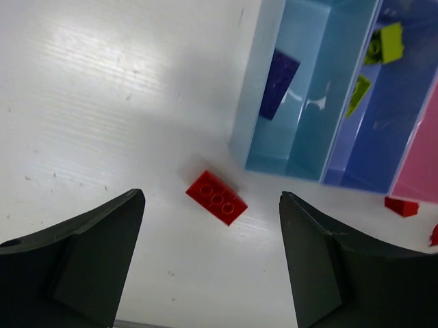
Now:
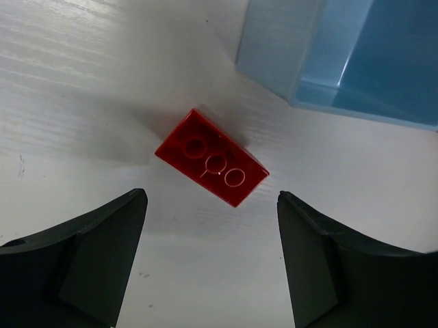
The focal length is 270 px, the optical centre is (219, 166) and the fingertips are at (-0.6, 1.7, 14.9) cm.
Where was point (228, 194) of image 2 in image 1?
[224, 218]
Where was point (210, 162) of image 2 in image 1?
[214, 198]
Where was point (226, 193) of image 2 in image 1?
[223, 217]
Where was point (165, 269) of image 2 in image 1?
[184, 270]
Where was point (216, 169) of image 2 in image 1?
[217, 203]
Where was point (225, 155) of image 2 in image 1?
[222, 195]
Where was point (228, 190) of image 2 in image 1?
[224, 216]
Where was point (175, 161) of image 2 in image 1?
[195, 197]
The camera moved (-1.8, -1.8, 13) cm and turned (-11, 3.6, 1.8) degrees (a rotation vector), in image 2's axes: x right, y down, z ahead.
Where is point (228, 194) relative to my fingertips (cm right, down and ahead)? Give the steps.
Match in image 1: (224, 218)
Lens distortion: small
With the camera's turn undone = (224, 218) rotated by (11, -3.6, -1.8) degrees = (208, 166)
Shift in y = 166 - 194 = -28 px
Pixels from centre = 166 - 166 = 0 px
Depth = (focal length * move down - pixels from centre * move ahead) / shift = (270 * (-1.8) - 0 * 13) / (-28) = (-486 - 0) / (-28) = -486 / (-28) = 17.4 cm
Right of the camera = (x - centre x) * depth / focal length = (228 - 219) * 17.4 / 270 = 0.6 cm
Down from the camera = (y - centre y) * depth / focal length = (194 - 166) * 17.4 / 270 = 1.8 cm
Offset = (right, down, depth) - fingertips = (0.6, 1.8, 17.4) - (-0.6, 1.7, 14.9) = (1.2, 0.1, 2.5) cm
Between the fingers? no
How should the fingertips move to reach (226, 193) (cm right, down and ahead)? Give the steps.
Match in image 1: (223, 217)
Lens distortion: small
With the camera's turn undone = (223, 217) rotated by (11, -3.6, -1.8) degrees = (207, 165)
Shift in y = 165 - 193 = -28 px
Pixels from centre = 165 - 166 = -1 px
Depth = (focal length * move down - pixels from centre * move ahead) / shift = (270 * (-1.8) - (-1) * 13) / (-28) = (-486 - (-13)) / (-28) = -473 / (-28) = 16.9 cm
Right of the camera = (x - centre x) * depth / focal length = (226 - 219) * 16.9 / 270 = 0.4 cm
Down from the camera = (y - centre y) * depth / focal length = (193 - 166) * 16.9 / 270 = 1.7 cm
Offset = (right, down, depth) - fingertips = (0.4, 1.7, 16.9) - (-0.6, 1.7, 14.9) = (1.0, 0.0, 2.0) cm
Between the fingers? maybe
